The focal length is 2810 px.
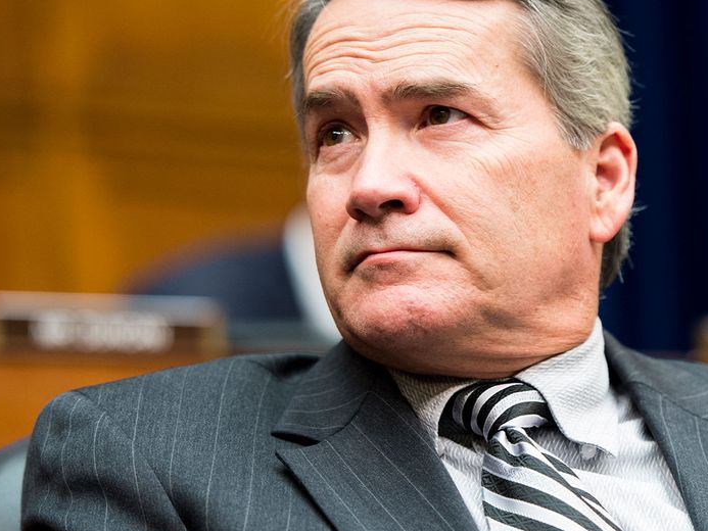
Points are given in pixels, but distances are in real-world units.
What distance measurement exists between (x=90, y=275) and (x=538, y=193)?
5.41m

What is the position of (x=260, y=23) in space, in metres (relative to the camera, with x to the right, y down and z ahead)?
(-0.31, -0.80, 9.26)

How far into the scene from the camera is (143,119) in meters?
8.93

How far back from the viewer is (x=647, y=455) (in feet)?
11.1

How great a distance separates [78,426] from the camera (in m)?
3.03

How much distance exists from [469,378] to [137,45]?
18.8ft

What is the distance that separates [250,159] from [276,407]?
19.7 feet

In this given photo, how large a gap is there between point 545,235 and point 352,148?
25cm

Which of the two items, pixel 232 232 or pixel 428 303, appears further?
pixel 232 232

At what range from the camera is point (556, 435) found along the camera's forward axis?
3325mm

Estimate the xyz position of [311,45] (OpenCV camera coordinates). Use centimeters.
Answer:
(-5, -28, 357)

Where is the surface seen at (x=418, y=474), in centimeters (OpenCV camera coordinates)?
(7, 23, 308)

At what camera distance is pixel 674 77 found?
33.4 ft

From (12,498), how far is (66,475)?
0.23m

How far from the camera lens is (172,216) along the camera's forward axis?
900cm

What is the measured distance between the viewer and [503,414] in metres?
3.24

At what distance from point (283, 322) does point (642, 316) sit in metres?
3.28

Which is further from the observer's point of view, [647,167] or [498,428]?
[647,167]

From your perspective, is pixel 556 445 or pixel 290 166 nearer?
pixel 556 445

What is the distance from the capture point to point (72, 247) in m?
8.64

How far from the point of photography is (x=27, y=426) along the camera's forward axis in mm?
4476
